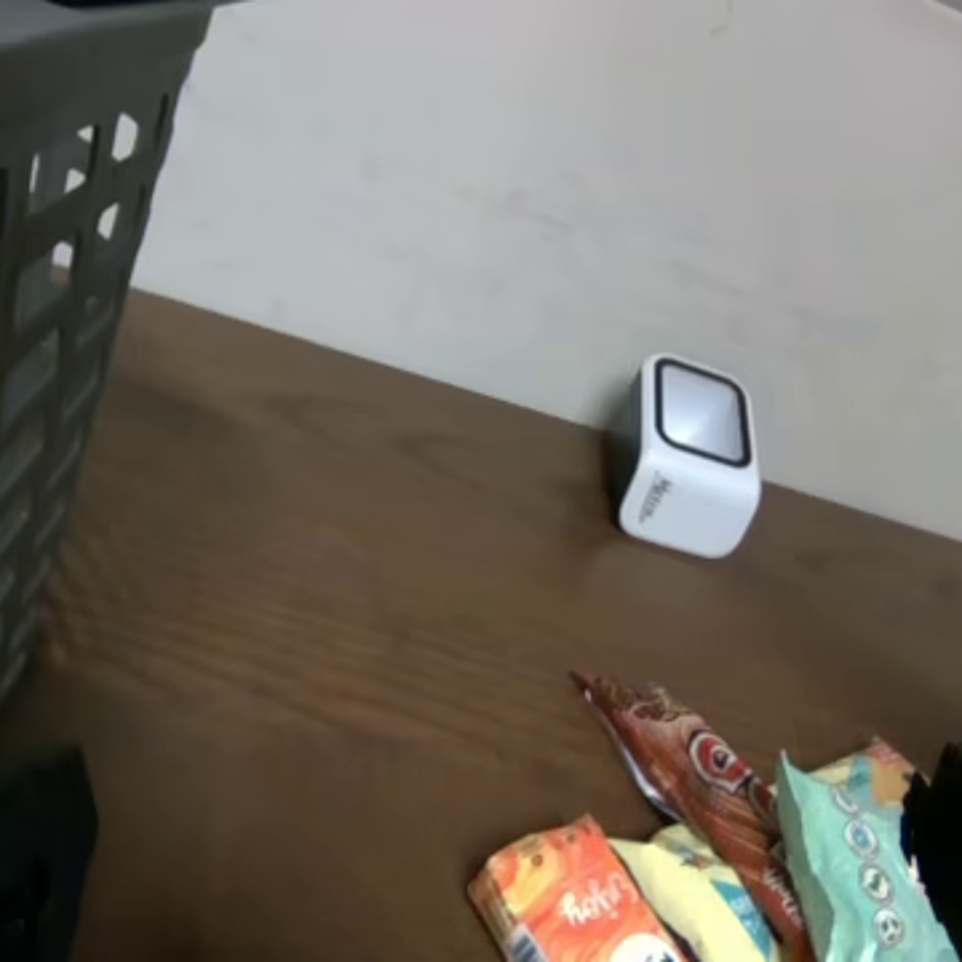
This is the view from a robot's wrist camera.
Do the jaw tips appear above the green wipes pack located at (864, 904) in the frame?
yes

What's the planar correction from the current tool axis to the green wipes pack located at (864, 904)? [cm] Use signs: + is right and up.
12.9, -19.7

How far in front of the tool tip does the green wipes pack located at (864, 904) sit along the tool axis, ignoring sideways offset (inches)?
5.4

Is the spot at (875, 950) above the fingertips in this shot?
no

